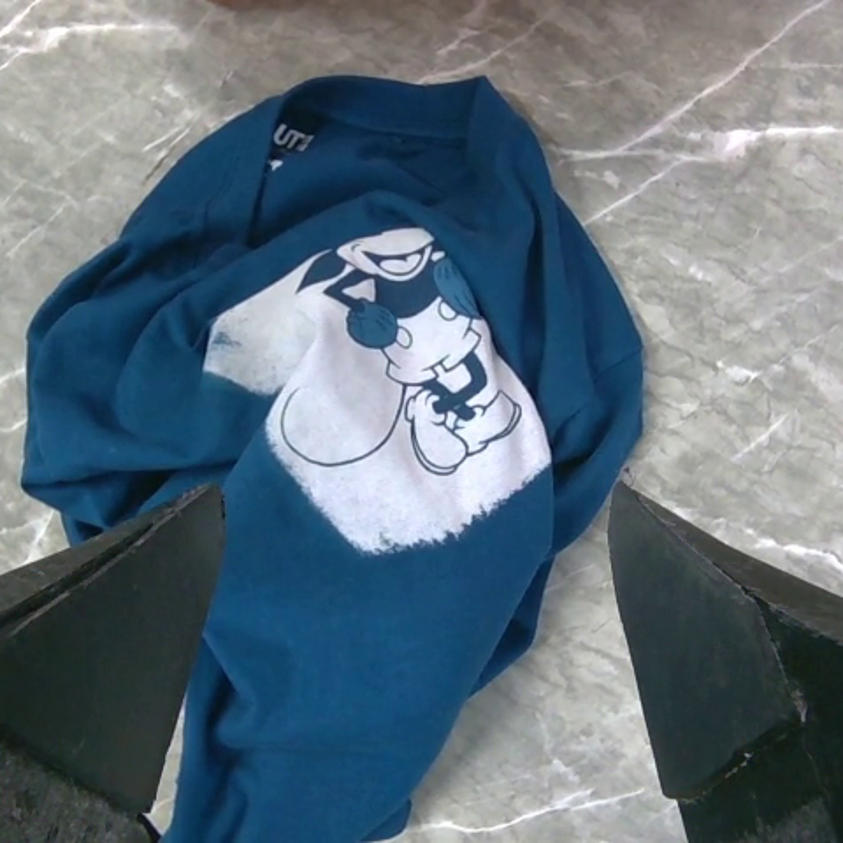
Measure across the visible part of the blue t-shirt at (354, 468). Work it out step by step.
Real span ≈ 29.8 cm
Opposite edges: (218, 131), (455, 717)
Span in the image = √((455 − 218)² + (717 − 131)²) = 632 px
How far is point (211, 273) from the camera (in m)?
0.321
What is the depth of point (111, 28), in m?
0.390
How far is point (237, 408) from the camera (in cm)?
29.0
